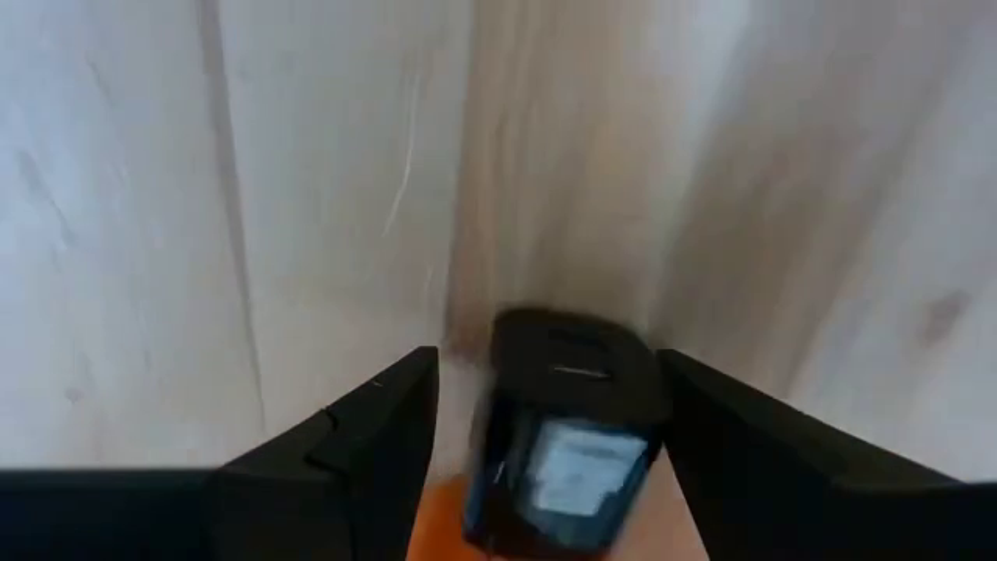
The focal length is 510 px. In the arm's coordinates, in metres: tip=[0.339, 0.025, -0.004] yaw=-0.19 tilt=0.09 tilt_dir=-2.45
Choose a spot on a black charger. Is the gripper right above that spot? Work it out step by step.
Black charger: at (563, 429)
Where the gripper would land: (547, 368)
Offset right in the image ≈ 0.002 m
Offset up in the image ≈ 0.004 m
Image right, in the arm's axes = (cos(yaw), sin(yaw)) = (cos(-0.19), sin(-0.19)) = (0.982, -0.189)
Image up, in the arm's axes = (-sin(yaw), cos(yaw)) = (0.189, 0.982)
Move = offset right × image right + offset up × image up = 0.002 × (0.982, -0.189) + 0.004 × (0.189, 0.982) = (0.003, 0.004) m
Target = tip + move = (0.339, 0.025) + (0.003, 0.004) = (0.342, 0.029) m
Distance to move = √(0.003² + 0.004²) = 0.005 m
Lined up (within 0.02 m)? 0.005 < 0.02, so yes
